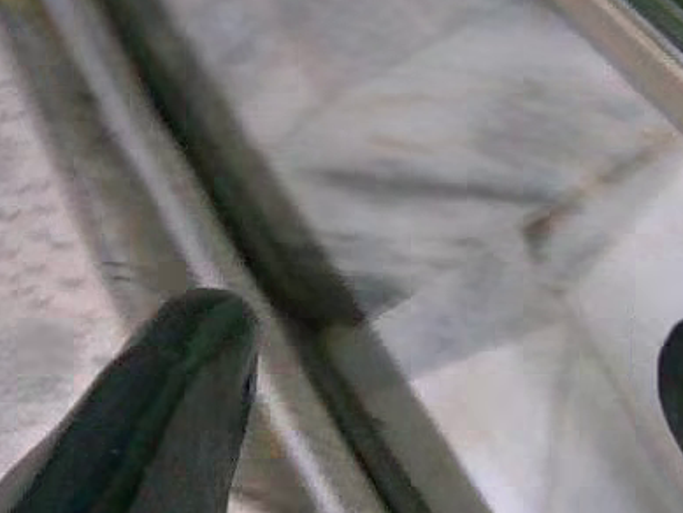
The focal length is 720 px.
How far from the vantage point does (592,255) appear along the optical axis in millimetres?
750

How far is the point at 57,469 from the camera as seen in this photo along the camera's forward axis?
65 millimetres

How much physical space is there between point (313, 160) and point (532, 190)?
0.27 meters

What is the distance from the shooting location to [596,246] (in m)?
0.75

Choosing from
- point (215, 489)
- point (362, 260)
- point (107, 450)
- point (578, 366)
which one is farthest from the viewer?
point (362, 260)

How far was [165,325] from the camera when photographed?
8.9cm

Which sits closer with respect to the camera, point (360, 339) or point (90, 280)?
point (90, 280)

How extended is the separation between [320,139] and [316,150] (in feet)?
0.05

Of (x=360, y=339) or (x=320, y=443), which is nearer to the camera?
(x=320, y=443)

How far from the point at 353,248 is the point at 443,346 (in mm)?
162

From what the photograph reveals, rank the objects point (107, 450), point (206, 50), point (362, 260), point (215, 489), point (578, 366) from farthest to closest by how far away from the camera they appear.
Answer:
point (206, 50) → point (362, 260) → point (578, 366) → point (215, 489) → point (107, 450)

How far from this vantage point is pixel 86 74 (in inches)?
22.27

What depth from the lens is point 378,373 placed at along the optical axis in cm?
77.8

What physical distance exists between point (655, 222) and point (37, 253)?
0.60m

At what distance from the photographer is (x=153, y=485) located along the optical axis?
6.7 cm

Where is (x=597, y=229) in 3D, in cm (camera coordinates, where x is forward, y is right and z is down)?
(75.9, 28.0, -2.9)

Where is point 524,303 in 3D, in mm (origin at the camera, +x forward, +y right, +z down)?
(755, 197, 51)

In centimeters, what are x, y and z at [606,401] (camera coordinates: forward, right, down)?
(69.3, 26.8, 14.7)

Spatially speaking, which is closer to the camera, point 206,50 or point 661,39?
point 661,39

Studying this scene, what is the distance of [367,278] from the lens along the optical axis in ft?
2.70

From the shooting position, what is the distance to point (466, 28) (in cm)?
89.6

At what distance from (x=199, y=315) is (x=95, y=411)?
0.02 meters

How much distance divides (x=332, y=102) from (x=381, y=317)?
0.29 meters
